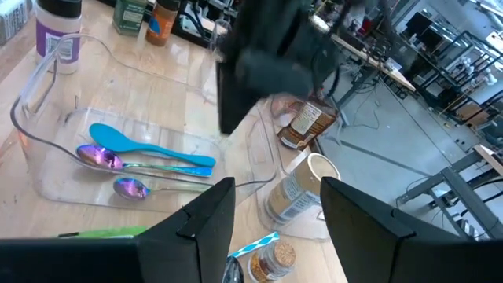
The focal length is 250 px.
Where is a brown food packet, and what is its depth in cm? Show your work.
Position in the image: (315, 118)
Edge pixels: (286, 145), (326, 104)
Apparent size = sqrt((326 - 286)^2 + (145 - 104)^2) = 57 px
Actual size: about 11.9 cm
Distance from the camera = focal length * actual size / apparent size = 250 * 11.9 / 57 = 52.2 cm
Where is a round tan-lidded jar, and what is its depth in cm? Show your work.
Position in the image: (294, 195)
Edge pixels: (272, 219), (332, 163)
Apparent size = sqrt((332 - 272)^2 + (219 - 163)^2) = 82 px
Actual size: about 12.6 cm
Distance from the camera = focal length * actual size / apparent size = 250 * 12.6 / 82 = 38.4 cm
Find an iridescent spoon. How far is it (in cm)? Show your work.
Position in the image: (93, 153)
Edge pixels: (76, 151), (202, 176)
Apparent size = sqrt((202 - 76)^2 + (176 - 151)^2) = 128 px
Actual size: about 16.2 cm
Distance from the camera = focal length * actual size / apparent size = 250 * 16.2 / 128 = 31.6 cm
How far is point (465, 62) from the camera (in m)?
4.557
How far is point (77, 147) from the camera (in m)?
0.310
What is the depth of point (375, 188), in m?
2.472
